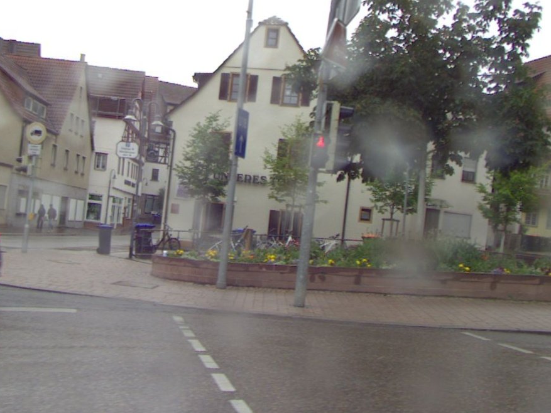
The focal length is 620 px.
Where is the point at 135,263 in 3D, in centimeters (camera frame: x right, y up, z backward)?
(-357, -139, -1537)

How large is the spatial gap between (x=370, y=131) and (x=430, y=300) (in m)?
5.01

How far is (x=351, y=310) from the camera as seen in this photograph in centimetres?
1004

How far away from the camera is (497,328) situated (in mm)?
9267

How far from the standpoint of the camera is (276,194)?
29.8 metres

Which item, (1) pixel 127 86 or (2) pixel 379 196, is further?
(1) pixel 127 86

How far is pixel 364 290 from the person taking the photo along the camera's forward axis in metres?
12.2

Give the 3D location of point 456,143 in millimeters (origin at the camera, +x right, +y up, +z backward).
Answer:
(3957, 1363, -14853)

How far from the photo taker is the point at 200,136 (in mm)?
26683

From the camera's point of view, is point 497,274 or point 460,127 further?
point 460,127

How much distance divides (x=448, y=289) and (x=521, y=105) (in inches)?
171

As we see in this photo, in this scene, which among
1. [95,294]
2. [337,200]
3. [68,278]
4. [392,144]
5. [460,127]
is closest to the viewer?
[95,294]

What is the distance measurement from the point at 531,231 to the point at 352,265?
3581 centimetres

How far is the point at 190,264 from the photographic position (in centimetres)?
1260

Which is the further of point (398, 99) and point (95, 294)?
point (398, 99)

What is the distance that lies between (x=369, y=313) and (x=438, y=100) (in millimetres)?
7020

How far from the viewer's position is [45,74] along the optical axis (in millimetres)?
16803

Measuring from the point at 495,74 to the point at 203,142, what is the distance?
14054 millimetres

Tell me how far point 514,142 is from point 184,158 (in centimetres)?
1850

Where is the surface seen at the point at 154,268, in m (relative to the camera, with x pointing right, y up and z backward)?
(-2.67, -1.31, -13.43)

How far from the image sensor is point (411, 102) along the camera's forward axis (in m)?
16.1

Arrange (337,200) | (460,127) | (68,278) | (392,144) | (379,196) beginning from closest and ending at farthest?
(68,278)
(460,127)
(392,144)
(379,196)
(337,200)

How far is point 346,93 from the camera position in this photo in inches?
657
